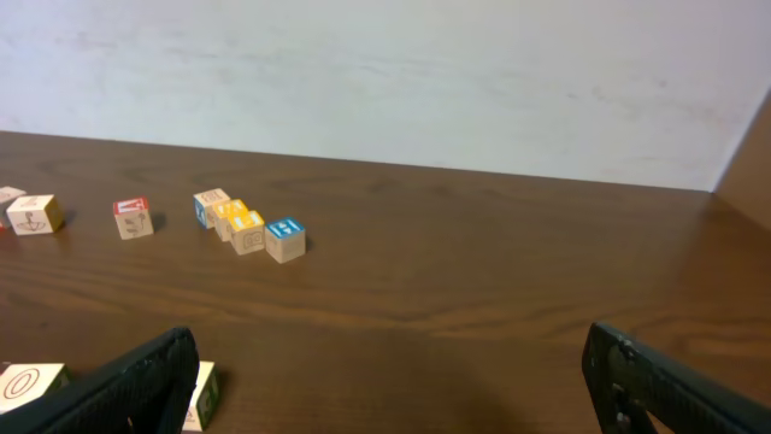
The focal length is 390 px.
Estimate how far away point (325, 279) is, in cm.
37.1
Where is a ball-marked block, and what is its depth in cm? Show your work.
Position in the image: (284, 230)
Opposite edges: (266, 246), (305, 232)
Span in the image = sqrt((305 - 266)**2 + (246 - 232)**2) = 41 px
Actual span ~ 4.1 cm
Distance from the camera = focal length * actual span / span in the image = 390 * 4.1 / 41 = 39.0 cm
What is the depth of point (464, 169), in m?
0.626
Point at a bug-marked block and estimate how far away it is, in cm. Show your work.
Position in the image: (36, 216)
Opposite edges: (35, 195), (35, 233)
Span in the image = 233 - 195 = 38 px
Actual span ~ 3.7 cm
Distance from the camera = focal length * actual span / span in the image = 390 * 3.7 / 38 = 38.0 cm
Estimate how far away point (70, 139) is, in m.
0.595
